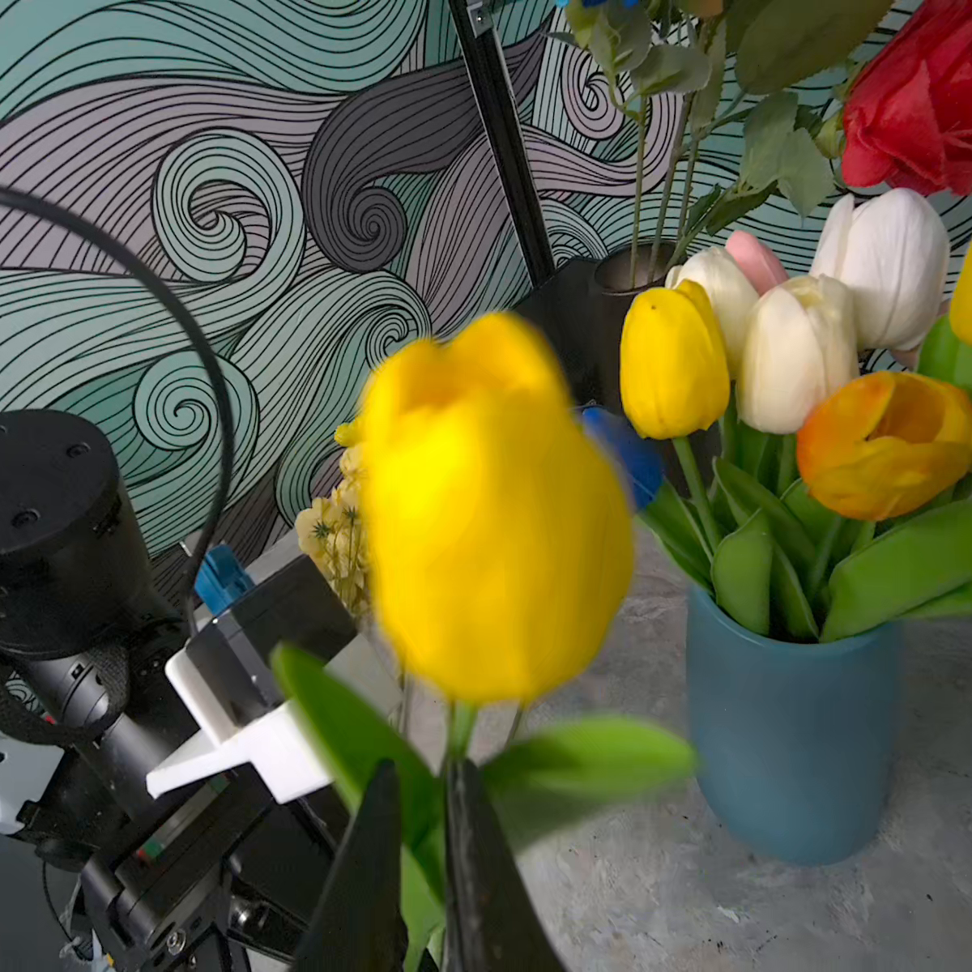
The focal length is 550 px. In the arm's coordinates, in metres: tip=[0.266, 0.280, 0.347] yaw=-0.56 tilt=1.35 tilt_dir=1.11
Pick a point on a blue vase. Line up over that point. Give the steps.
Blue vase: pixel (791, 733)
Spot straight below the gripper: (417, 792)
Offset right in the picture ≈ 0.099 m
Offset up in the picture ≈ 0.075 m
Picture right, in the arm's axes = (cos(yaw), sin(yaw)) = (cos(-0.56), sin(-0.56)) = (0.847, -0.531)
Picture up, in the arm's axes = (-sin(yaw), cos(yaw)) = (0.531, 0.847)
Move = offset right * picture right + offset up * picture up = 0.099 * (0.847, -0.531) + 0.075 * (0.531, 0.847) = (0.124, 0.011) m
Goal = tip + move = (0.266, 0.280) + (0.124, 0.011) = (0.390, 0.291) m
Length of the move = sqrt(0.124^2 + 0.011^2) = 0.124 m
Lined up before the move (within 0.02 m)? 0.124 >= 0.02, so no
